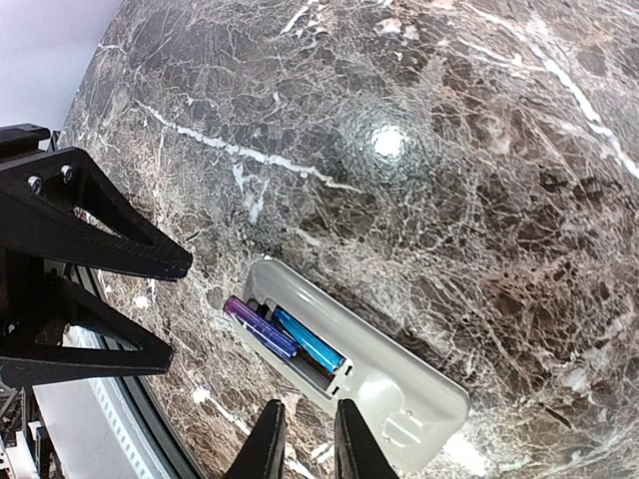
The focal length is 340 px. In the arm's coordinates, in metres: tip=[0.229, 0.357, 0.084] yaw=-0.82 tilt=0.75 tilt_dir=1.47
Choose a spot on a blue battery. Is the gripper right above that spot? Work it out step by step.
Blue battery: pixel (320, 351)
Where the gripper would land: (311, 413)
Error right in the image ≈ -0.027 m (measured parallel to the ground, though from here the point appears right of the landing spot)
Error up in the image ≈ 0.006 m
Image right, in the arm's axes = (cos(yaw), sin(yaw)) = (cos(-0.82), sin(-0.82)) = (0.682, -0.731)
Image up, in the arm's axes = (-sin(yaw), cos(yaw)) = (0.731, 0.682)
Move = error right × image right + error up × image up = -0.027 × (0.682, -0.731) + 0.006 × (0.731, 0.682) = (-0.014, 0.024) m
Goal = tip + move = (0.229, 0.357) + (-0.014, 0.024) = (0.215, 0.381) m
Length of the move = √((-0.014)² + 0.024²) = 0.028 m
Lined up (within 0.02 m)? 0.028 ≥ 0.02, so no
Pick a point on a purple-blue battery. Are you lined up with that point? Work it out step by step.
Purple-blue battery: pixel (263, 329)
Where the gripper would land: (311, 413)
Error right in the image ≈ -0.056 m
Error up in the image ≈ 0.014 m
Image right, in the arm's axes = (cos(yaw), sin(yaw)) = (cos(-0.82), sin(-0.82)) = (0.682, -0.731)
Image up, in the arm's axes = (-sin(yaw), cos(yaw)) = (0.731, 0.682)
Move = error right × image right + error up × image up = -0.056 × (0.682, -0.731) + 0.014 × (0.731, 0.682) = (-0.028, 0.050) m
Goal = tip + move = (0.229, 0.357) + (-0.028, 0.050) = (0.201, 0.407) m
Length of the move = √((-0.028)² + 0.050²) = 0.057 m
Lined up (within 0.02 m)? 0.057 ≥ 0.02, so no
